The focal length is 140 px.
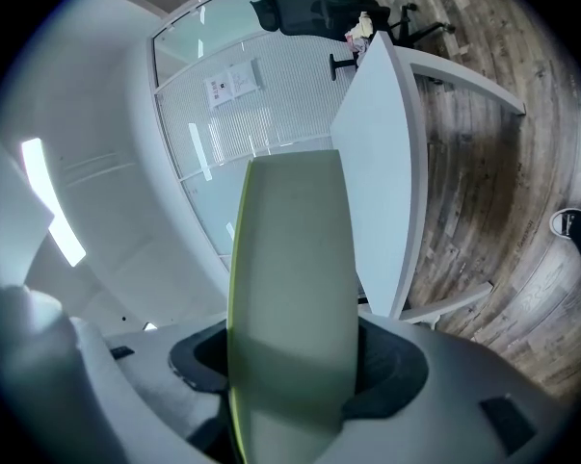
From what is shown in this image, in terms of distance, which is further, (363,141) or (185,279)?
(185,279)

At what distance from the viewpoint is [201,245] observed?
1.780 meters

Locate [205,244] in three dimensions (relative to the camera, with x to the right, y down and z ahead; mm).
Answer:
(-1110, 165, 1763)

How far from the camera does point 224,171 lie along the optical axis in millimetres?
1267

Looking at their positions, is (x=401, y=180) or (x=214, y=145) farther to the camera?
(x=214, y=145)

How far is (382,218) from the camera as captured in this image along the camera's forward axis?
0.399 metres

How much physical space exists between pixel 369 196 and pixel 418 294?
1378mm

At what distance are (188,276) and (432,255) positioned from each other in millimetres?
3232

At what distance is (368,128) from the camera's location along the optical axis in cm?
34.7

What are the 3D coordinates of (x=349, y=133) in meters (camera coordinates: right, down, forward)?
(0.256, -0.443, 0.549)

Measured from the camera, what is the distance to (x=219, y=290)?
7.390 feet

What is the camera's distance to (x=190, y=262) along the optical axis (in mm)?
1966

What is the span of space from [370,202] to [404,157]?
0.267 metres

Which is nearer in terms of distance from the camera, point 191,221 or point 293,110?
point 293,110

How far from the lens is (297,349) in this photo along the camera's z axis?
7.1 cm

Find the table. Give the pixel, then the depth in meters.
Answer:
(378, 179), 0.376 meters

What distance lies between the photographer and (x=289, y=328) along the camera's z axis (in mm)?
76

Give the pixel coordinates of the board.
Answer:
(297, 257)

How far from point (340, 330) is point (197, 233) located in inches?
79.36
